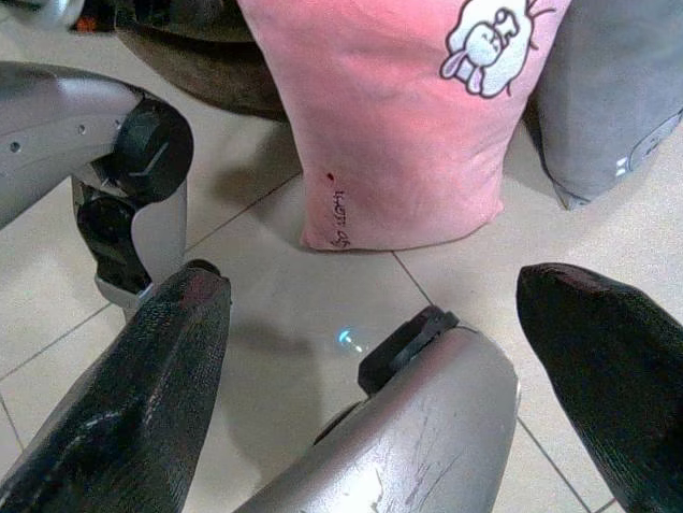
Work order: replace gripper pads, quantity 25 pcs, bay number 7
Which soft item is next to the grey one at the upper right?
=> The pink pillow
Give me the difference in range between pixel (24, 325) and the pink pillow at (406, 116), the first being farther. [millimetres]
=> About 278 millimeters.
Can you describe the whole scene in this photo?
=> A pink pillow with a white cartoon animal on it stands on a pale tiled floor, with a grey item beside it on the right. Silver and black robot parts reach in from the left and the bottom, and two dark gripper fingers frame the view.
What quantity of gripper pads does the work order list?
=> 25 pcs
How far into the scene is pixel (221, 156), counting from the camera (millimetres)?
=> About 673 millimeters.
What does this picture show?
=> It shows a robot's view of cushions on a light tiled floor, with silver and black mechanical parts in the foreground.
